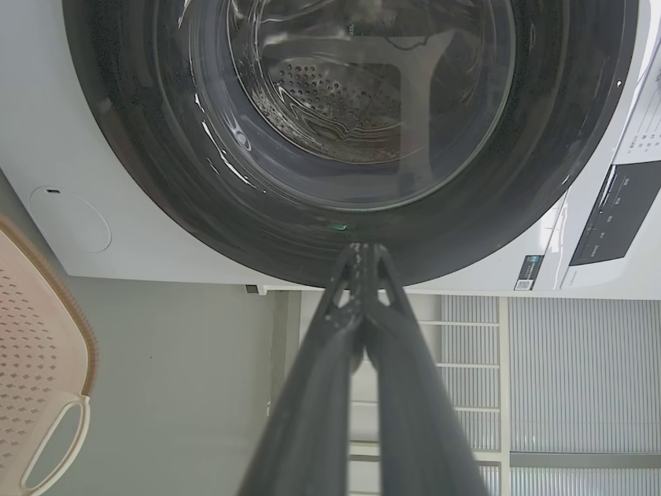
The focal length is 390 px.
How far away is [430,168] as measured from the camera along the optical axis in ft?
1.464

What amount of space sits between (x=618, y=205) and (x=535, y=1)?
0.296 m

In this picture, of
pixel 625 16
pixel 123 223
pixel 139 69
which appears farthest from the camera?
pixel 123 223

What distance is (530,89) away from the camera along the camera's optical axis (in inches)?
13.53

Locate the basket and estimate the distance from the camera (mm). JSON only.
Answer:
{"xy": [19, 330], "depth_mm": 514}

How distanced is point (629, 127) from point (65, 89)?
0.628 meters

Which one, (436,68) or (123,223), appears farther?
(123,223)

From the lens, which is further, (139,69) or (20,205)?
(20,205)

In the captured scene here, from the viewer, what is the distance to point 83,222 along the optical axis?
564 mm

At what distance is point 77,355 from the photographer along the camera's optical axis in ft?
1.747

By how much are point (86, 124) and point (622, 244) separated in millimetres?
706

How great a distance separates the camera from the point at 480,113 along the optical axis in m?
0.392

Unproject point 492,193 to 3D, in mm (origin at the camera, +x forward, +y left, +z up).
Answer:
(407, -177, 60)

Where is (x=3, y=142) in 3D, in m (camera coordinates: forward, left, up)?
(0.505, 0.405, 0.131)

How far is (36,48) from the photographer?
1.372 ft

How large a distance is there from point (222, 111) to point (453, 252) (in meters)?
0.303

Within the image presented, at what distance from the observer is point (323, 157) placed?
0.493m

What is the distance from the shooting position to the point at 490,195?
409mm
